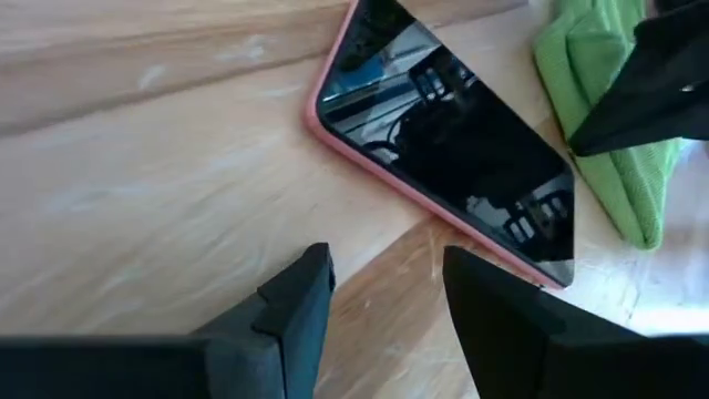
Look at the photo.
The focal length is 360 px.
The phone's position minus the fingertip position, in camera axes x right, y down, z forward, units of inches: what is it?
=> (0.3, -2.1, 0.9)
